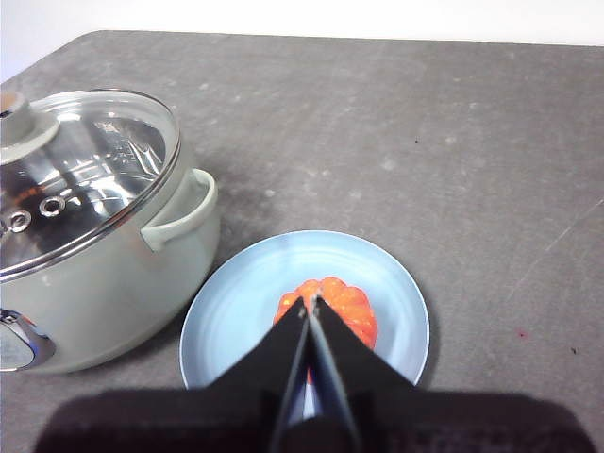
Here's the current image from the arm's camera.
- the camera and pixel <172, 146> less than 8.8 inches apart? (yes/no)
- no
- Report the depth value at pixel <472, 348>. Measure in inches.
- approximately 13.3 inches
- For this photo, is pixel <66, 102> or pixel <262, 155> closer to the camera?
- pixel <66, 102>
